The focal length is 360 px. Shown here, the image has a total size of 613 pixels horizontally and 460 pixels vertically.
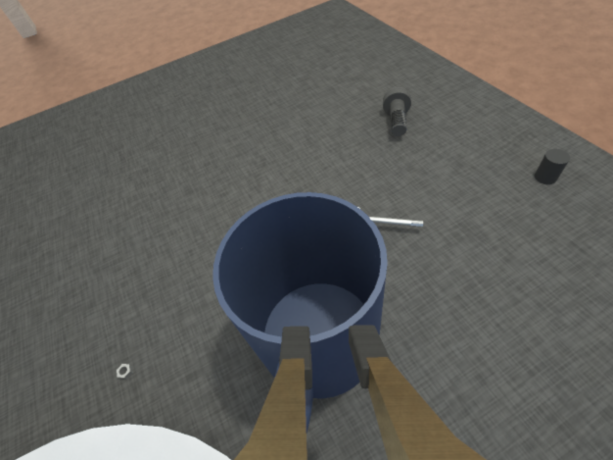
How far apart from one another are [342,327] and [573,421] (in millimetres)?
176

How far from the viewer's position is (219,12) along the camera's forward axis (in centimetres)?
241.4

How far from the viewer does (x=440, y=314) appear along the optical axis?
0.269 metres

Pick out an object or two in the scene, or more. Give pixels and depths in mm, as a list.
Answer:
- mug [304, 281]: 287 mm
- nut [122, 369]: 273 mm
- cap [551, 166]: 311 mm
- bolt [397, 107]: 383 mm

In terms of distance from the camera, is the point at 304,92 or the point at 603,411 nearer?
the point at 603,411

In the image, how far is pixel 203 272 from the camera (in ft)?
1.043

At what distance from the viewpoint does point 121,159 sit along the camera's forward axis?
0.426 metres

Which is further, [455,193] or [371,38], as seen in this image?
[371,38]

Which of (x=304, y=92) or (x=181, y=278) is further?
(x=304, y=92)

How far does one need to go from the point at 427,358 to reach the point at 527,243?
5.15 inches

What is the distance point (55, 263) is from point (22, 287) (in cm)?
3.3

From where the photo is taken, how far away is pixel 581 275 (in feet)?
0.898

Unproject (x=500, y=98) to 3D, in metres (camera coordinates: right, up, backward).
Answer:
(0.217, 0.146, -0.405)

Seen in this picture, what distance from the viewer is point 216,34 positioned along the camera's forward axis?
2.225 meters

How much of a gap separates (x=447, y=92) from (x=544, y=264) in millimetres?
235

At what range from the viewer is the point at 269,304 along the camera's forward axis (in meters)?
0.275

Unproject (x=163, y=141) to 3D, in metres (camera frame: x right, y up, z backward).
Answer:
(-0.174, 0.106, -0.437)

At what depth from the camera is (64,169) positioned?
1.408 feet
